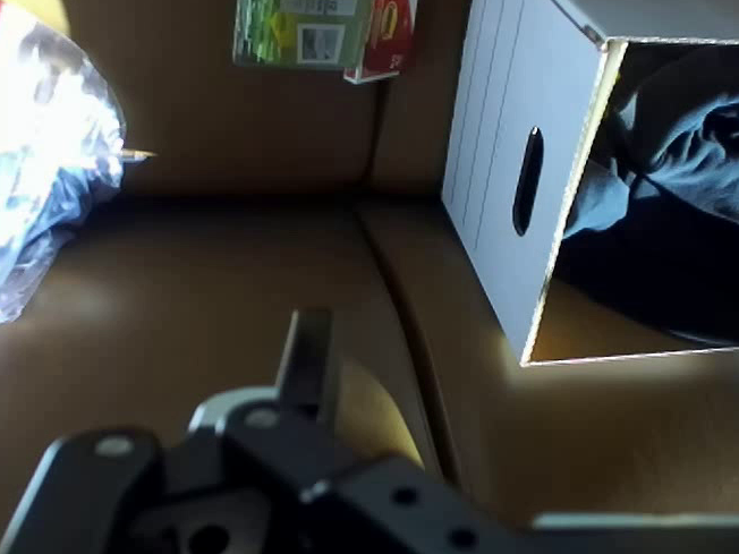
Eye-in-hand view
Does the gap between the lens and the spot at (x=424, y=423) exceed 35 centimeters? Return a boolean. true
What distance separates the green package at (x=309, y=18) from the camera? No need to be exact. 74 centimeters
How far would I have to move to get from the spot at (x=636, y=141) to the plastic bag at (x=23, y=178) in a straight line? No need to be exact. 51 centimeters
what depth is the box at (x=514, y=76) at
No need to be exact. 70 centimeters
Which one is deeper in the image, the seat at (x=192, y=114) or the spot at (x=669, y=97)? the seat at (x=192, y=114)
